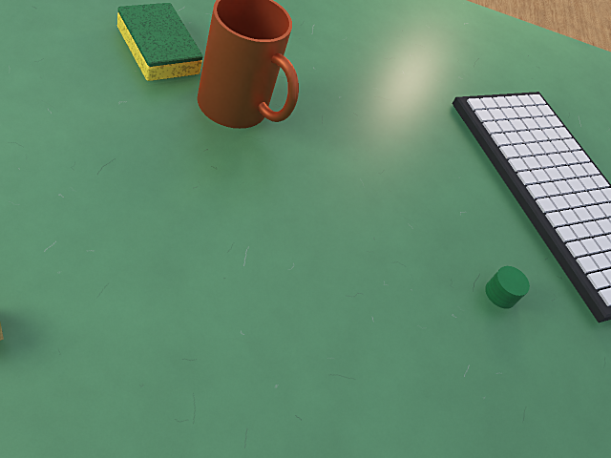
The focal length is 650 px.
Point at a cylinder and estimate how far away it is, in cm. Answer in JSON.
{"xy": [507, 287], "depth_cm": 58.4}
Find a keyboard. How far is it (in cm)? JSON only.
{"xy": [550, 185], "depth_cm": 69.9}
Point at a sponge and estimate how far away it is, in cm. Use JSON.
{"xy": [158, 41], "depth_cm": 65.7}
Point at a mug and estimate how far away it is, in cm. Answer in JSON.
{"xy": [246, 63], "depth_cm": 58.5}
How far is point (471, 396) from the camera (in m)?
0.533
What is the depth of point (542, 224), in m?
0.664
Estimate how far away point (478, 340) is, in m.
0.569
